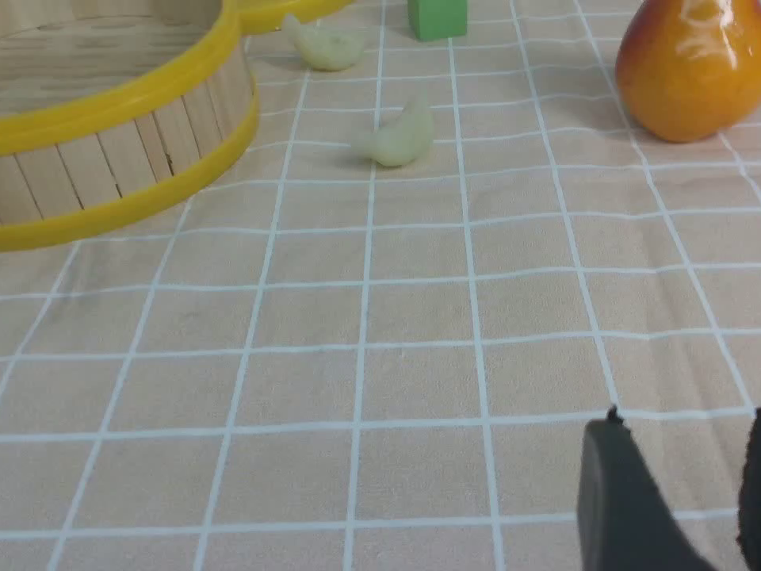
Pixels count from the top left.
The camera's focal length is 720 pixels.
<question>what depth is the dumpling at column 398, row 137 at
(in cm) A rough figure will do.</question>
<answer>41 cm</answer>
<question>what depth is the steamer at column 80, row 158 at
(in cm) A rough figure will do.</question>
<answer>35 cm</answer>
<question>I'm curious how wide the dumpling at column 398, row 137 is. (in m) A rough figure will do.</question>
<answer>0.03 m</answer>
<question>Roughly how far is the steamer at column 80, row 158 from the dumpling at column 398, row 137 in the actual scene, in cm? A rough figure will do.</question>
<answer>17 cm</answer>
